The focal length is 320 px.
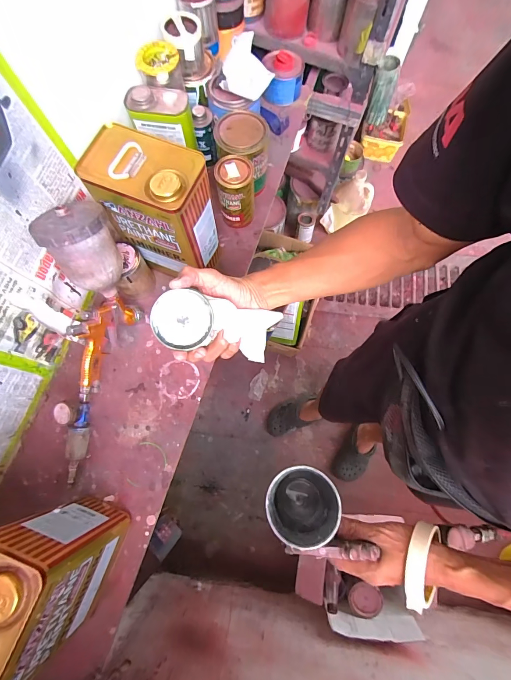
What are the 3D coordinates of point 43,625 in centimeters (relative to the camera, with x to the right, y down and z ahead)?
(-23.6, 31.9, 36.1)

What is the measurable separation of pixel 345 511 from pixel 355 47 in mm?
1358

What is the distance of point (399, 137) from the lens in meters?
1.556

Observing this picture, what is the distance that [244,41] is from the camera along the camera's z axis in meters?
0.619

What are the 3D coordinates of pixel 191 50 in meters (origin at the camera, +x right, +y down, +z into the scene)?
(-0.122, -0.552, 0.618)

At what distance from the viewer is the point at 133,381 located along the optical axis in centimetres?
62.7

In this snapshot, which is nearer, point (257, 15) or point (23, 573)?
point (23, 573)

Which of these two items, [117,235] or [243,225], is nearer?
[117,235]

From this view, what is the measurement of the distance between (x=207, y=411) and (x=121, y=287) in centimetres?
78.6

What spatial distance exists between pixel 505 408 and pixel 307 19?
965 mm

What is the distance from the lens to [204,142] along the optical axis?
69.6 cm

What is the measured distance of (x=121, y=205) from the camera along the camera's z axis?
1.584 feet

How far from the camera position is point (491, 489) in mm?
289

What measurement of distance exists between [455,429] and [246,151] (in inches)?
22.68

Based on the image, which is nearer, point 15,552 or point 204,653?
point 15,552

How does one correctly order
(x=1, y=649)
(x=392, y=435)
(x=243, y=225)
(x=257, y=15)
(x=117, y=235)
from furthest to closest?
1. (x=257, y=15)
2. (x=243, y=225)
3. (x=117, y=235)
4. (x=392, y=435)
5. (x=1, y=649)

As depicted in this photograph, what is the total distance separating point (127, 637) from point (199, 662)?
213mm

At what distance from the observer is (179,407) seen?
2.011 feet

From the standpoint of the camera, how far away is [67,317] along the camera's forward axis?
0.612m

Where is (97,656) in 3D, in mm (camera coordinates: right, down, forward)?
(-248, 497, 508)

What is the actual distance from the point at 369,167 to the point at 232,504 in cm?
172.7

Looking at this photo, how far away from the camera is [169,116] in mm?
581

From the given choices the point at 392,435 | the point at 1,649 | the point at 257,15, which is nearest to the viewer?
the point at 1,649
